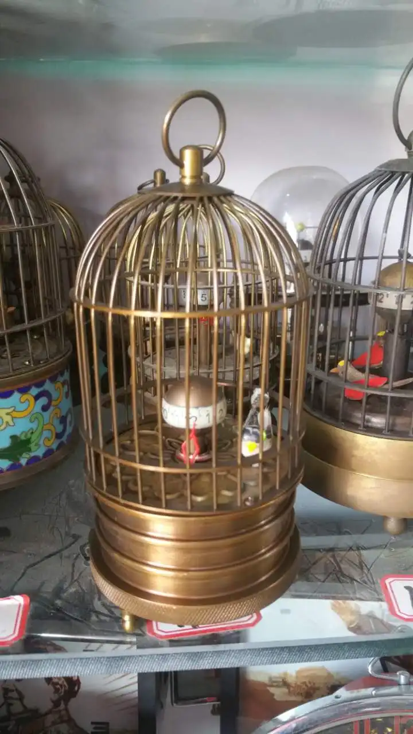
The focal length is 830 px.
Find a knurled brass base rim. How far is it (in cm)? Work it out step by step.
Location: (187, 608)
Opposite edges: (104, 595), (290, 585)
Apparent span = √((290 − 104)² + (595 − 585)²) = 186 px
Actual span ≈ 7.0 cm
Depth = focal length × actual span ÷ apparent span = 830 × 7.0 ÷ 186 = 31.2 cm
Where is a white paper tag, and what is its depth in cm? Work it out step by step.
Location: (201, 629)
Opposite edges: (148, 632), (259, 620)
Apparent span = √((259 − 148)² + (632 − 620)²) = 112 px
Actual span ≈ 4.5 cm
Depth = focal length × actual span ÷ apparent span = 830 × 4.5 ÷ 112 = 33.3 cm
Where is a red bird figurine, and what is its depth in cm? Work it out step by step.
Location: (357, 380)
Opposite edges: (331, 371), (381, 387)
Apparent span = √((381 − 331)² + (387 − 371)²) = 52 px
Actual span ≈ 2.3 cm
Depth = focal length × actual span ÷ apparent span = 830 × 2.3 ÷ 52 = 36.7 cm
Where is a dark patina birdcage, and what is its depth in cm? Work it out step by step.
Location: (203, 408)
Opposite edges: (188, 96), (195, 620)
Apparent span = √((195 − 188)² + (620 − 96)²) = 524 px
Actual span ≈ 19.9 cm
Depth = focal length × actual span ÷ apparent span = 830 × 19.9 ÷ 524 = 31.5 cm
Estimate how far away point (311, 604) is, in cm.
34.5
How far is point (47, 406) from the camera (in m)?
0.372
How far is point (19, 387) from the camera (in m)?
0.356
